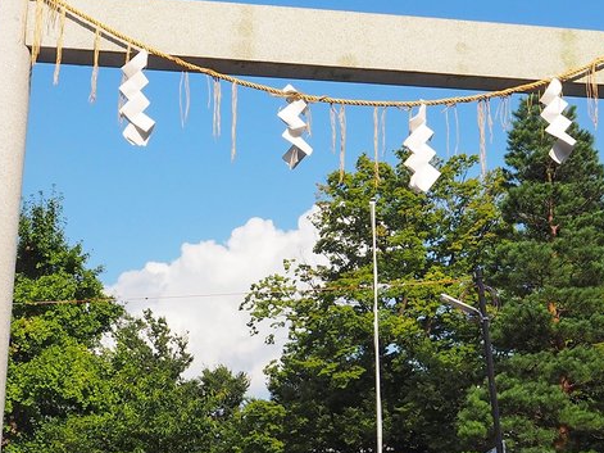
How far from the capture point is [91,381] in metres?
19.5

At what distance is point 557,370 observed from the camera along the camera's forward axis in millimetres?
23912

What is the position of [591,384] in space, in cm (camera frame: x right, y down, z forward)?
(741, 403, 2398)

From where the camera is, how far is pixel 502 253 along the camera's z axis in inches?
1008

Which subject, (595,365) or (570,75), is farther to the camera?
(595,365)

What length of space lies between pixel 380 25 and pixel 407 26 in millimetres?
177

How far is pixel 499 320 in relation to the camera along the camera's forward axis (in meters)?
24.5

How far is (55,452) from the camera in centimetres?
1727

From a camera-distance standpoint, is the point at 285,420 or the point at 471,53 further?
the point at 285,420

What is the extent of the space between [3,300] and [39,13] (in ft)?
5.83

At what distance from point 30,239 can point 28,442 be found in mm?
6544

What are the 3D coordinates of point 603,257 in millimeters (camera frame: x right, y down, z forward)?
(8066, 823, 25186)

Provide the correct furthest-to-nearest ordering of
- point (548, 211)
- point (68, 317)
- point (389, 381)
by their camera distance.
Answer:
1. point (389, 381)
2. point (548, 211)
3. point (68, 317)

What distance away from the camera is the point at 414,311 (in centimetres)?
3240

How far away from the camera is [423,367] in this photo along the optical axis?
32178 mm

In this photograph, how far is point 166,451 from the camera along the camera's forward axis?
1760 centimetres

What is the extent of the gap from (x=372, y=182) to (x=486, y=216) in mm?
4294

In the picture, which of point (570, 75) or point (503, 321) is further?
point (503, 321)

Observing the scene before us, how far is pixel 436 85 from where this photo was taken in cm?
630

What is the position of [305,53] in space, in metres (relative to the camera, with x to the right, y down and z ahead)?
(0.03, -1.09, 6.04)

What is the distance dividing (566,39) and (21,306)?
55.5 feet

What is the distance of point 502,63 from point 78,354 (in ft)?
51.4

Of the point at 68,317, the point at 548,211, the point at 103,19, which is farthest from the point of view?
the point at 548,211
